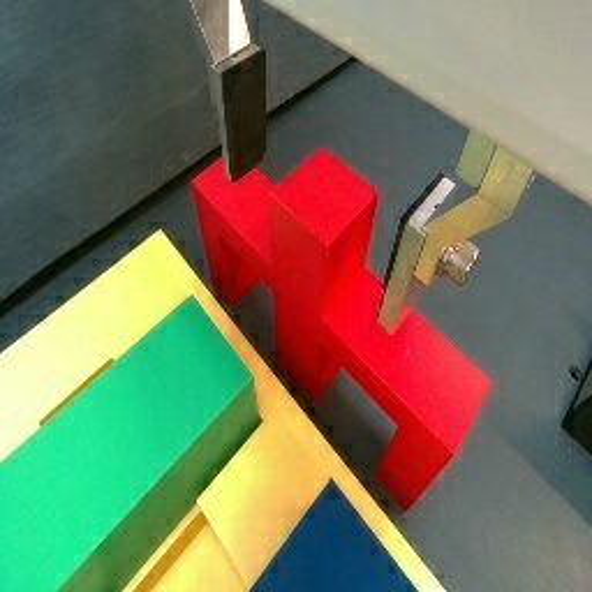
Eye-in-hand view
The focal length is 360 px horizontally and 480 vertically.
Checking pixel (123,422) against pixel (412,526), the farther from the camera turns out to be pixel (412,526).
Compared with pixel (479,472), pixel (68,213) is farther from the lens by 0.054 m.
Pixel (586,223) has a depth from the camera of 0.273 m.
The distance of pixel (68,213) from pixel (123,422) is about 0.175 m.
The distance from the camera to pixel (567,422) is 0.198 m.
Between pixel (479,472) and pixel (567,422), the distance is 0.056 m.
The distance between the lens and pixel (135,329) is 0.165 m.
